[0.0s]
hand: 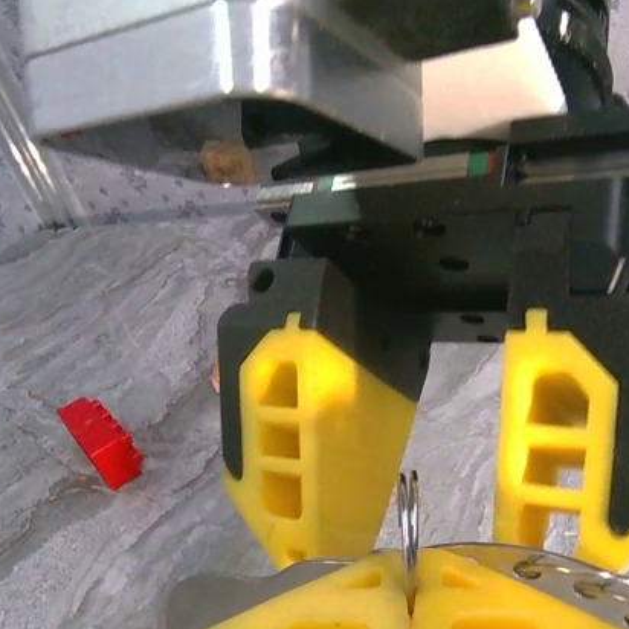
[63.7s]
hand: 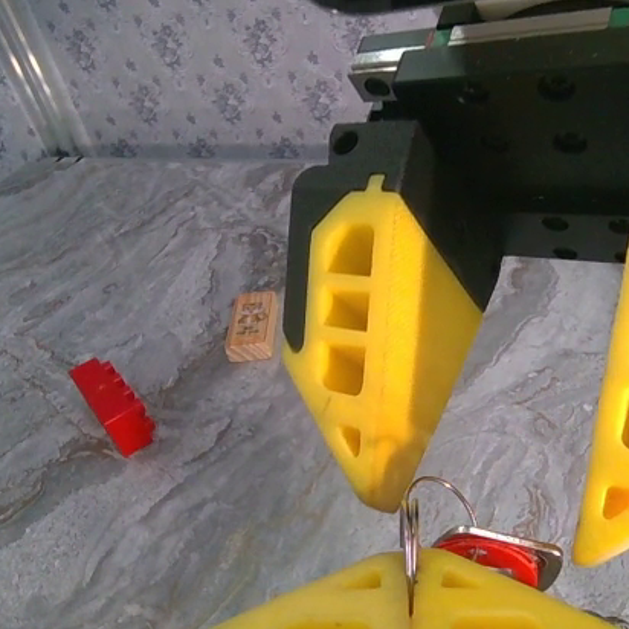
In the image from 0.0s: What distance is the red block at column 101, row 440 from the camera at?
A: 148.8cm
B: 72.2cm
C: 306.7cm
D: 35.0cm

D

